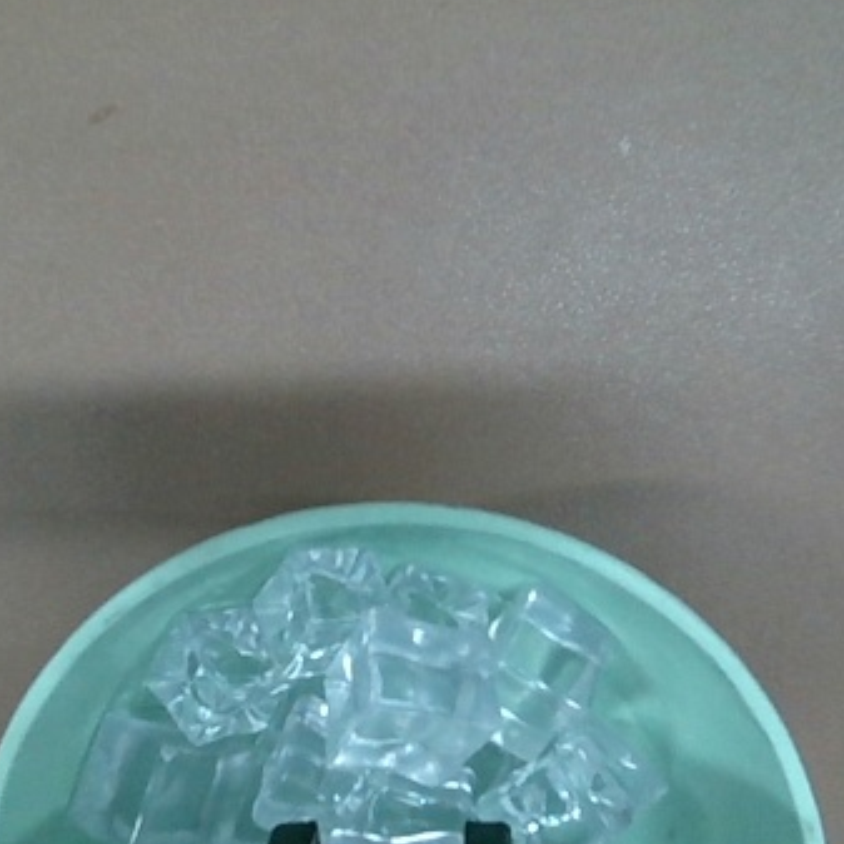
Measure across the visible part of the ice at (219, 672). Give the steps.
Actual span ~ 2.0 cm
Edge pixels: (162, 700), (266, 651)
Span in pixels = sqrt((266 - 162)**2 + (700 - 651)**2) = 115 px
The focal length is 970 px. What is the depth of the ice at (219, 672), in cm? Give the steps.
Depth = focal length * actual span / span in pixels = 970 * 2.0 / 115 = 16.9 cm
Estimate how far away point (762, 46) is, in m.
0.178
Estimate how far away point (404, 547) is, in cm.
16.7
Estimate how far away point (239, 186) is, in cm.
18.4
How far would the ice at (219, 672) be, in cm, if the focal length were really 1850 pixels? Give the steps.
Depth = focal length * actual span / span in pixels = 1850 * 2.0 / 115 = 32.2 cm
